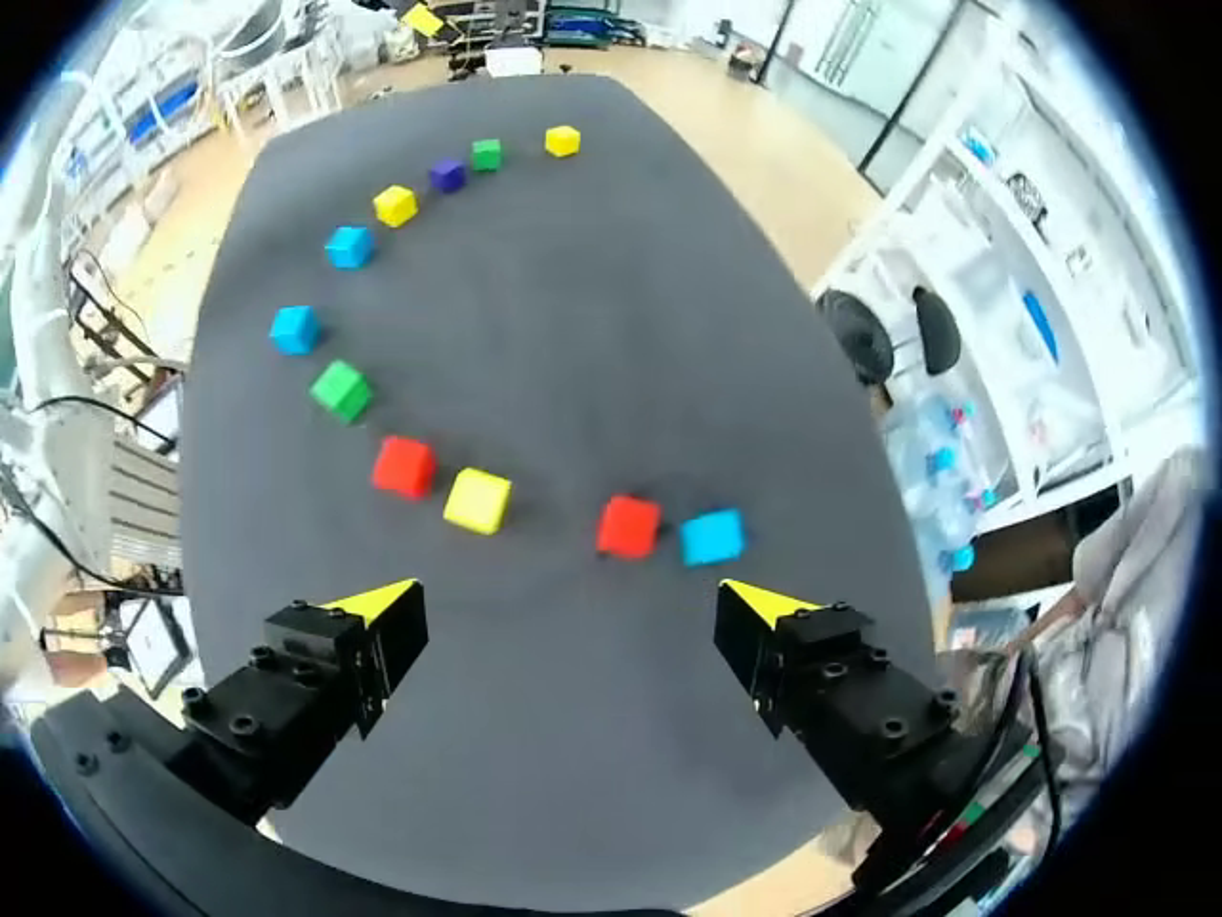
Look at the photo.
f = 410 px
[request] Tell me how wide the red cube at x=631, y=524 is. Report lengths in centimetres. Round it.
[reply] Roughly 4 centimetres.
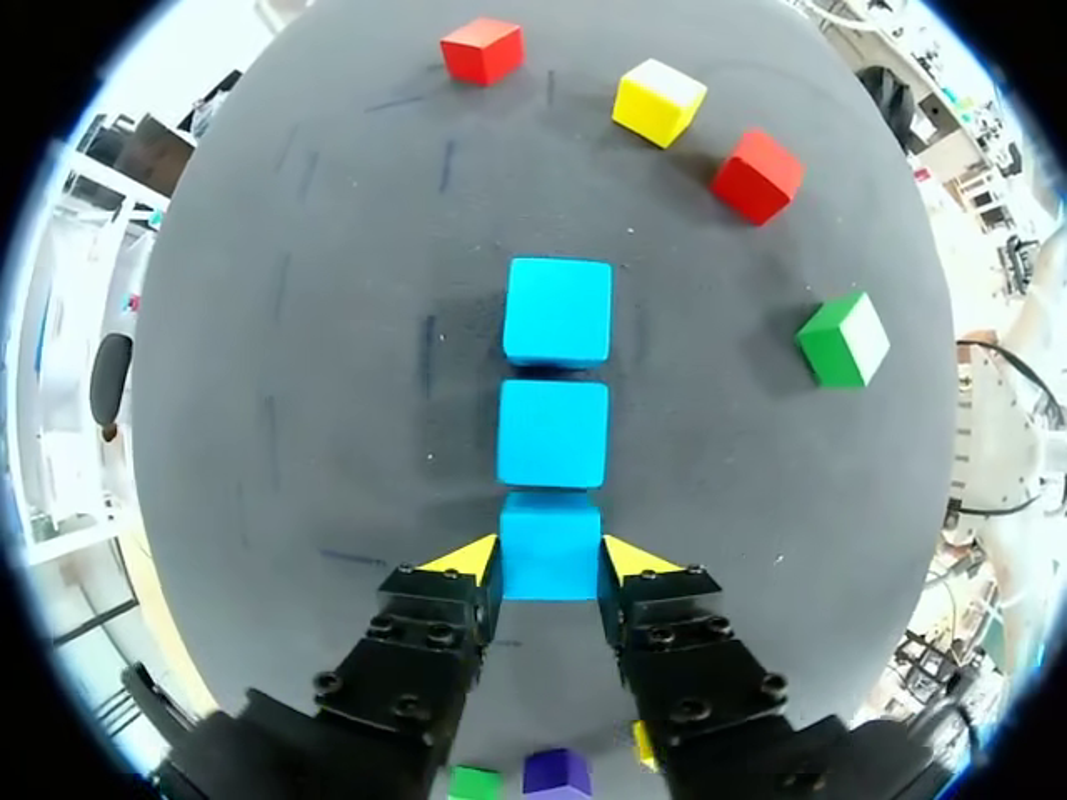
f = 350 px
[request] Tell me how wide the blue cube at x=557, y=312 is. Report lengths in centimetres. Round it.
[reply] Roughly 3 centimetres.
